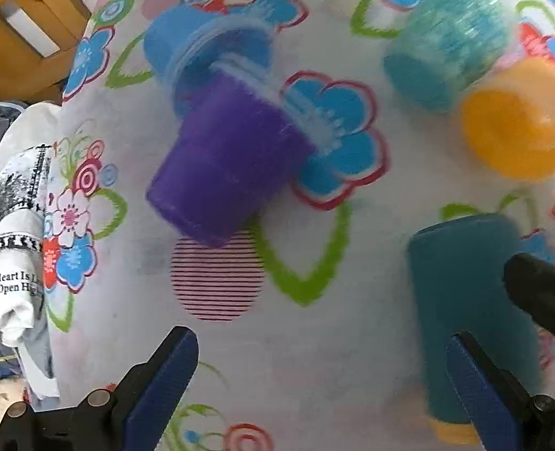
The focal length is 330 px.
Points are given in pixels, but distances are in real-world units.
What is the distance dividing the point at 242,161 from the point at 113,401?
0.107 m

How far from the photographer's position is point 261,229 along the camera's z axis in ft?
0.632

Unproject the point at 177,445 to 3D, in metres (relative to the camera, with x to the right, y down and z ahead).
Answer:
(-0.070, 0.141, 0.172)

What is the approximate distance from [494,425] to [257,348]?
0.451 ft

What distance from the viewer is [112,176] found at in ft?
0.700

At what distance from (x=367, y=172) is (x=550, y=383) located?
0.648ft

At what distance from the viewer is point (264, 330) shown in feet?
0.594

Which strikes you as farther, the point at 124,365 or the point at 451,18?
the point at 124,365

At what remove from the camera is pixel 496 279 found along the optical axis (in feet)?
0.389

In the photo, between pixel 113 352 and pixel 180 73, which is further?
pixel 113 352

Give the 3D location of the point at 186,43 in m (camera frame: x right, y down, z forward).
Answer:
(-0.049, -0.092, 0.144)

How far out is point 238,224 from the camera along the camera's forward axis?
166 mm

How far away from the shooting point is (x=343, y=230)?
0.186 meters

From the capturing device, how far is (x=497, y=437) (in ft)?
0.193

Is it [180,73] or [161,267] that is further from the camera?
[161,267]

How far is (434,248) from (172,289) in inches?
5.89

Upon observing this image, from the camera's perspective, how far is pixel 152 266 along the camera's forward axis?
197 millimetres

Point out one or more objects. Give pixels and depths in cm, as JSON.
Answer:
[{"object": "teal cup", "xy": [470, 315], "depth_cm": 12.2}]
